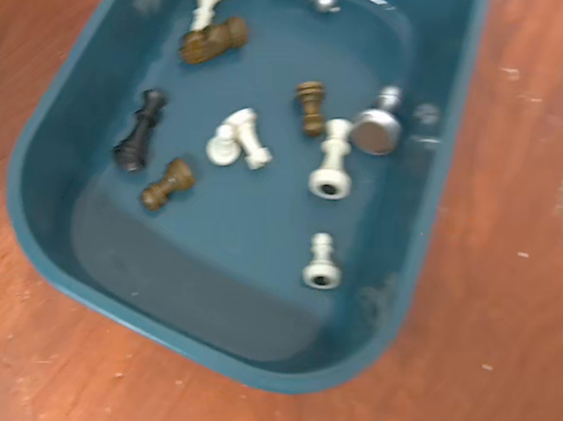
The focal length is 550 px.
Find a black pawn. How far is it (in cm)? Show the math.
Position in the image: (129, 153)
Edges: (124, 169), (152, 89)
Size in the image = sqrt((152 - 124)**2 + (169 - 89)**2) = 85 px
True size ~ 4.4 cm
Distance from the camera = focal length * true size / size in the image = 550 * 4.4 / 85 = 28.5 cm
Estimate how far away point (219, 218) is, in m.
0.28
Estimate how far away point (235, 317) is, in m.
0.26
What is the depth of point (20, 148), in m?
0.23
